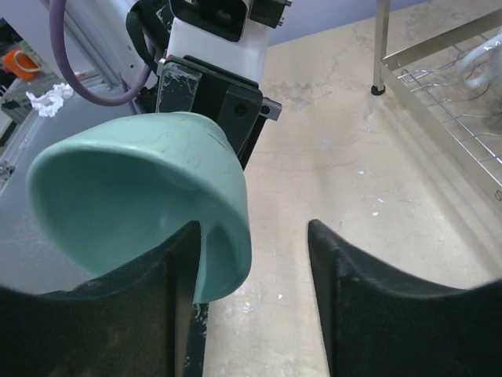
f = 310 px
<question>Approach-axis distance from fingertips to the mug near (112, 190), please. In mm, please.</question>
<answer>9 millimeters.</answer>
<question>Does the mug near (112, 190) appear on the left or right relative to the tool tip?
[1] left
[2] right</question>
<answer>1</answer>
